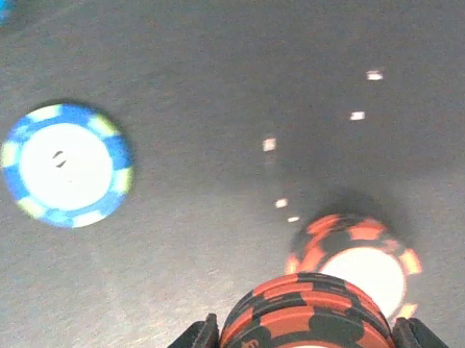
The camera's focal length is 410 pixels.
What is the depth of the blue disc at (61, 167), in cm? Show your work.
Physical size ≈ 4.2 cm
Opposite edges: (11, 193), (123, 137)
Size in pixels = √((123 - 11)² + (193 - 137)²) = 125 px
Distance from the camera = focal length × physical size / size in pixels = 410 × 4.2 / 125 = 13.8 cm
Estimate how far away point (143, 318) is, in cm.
14.8
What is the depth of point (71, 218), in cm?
13.5
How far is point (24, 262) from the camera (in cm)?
14.1
